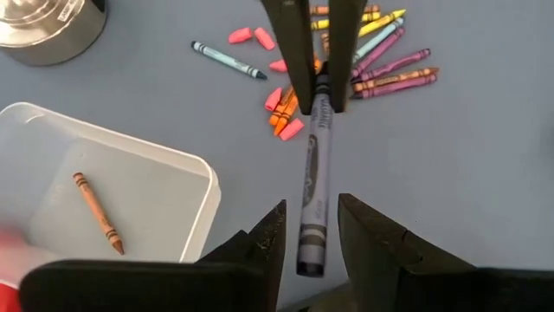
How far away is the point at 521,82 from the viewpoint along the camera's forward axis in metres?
0.289

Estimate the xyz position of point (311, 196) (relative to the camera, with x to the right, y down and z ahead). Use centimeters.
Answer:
(1.0, 1.2, 8.6)

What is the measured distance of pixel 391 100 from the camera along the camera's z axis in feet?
0.944

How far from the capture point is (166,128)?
0.945ft

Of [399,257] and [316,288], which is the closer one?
[399,257]

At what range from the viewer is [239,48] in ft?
1.007

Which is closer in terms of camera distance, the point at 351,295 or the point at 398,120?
the point at 351,295

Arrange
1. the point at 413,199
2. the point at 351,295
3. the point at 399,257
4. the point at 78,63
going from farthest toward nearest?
the point at 78,63 > the point at 413,199 > the point at 351,295 > the point at 399,257

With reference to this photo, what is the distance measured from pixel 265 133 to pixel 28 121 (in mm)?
207

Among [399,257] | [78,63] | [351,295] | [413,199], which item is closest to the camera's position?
[399,257]

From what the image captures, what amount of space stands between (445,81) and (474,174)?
0.100 meters

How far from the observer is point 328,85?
0.371 ft

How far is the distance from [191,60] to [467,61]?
297 mm

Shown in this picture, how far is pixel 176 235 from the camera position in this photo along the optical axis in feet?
0.859

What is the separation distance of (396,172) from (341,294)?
0.406 feet

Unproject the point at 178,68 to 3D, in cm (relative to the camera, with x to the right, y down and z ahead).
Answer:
(-11.0, -9.8, 30.3)

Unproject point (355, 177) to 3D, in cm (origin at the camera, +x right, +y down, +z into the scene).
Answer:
(7.3, 1.8, 27.1)

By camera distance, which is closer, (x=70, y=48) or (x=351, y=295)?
(x=351, y=295)

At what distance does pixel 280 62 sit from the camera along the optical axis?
29.3 centimetres

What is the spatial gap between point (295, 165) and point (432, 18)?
226 mm

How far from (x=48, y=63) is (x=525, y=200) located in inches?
20.01

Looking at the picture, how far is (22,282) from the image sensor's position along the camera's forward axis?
0.036 m

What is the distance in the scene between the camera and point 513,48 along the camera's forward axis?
0.978 feet
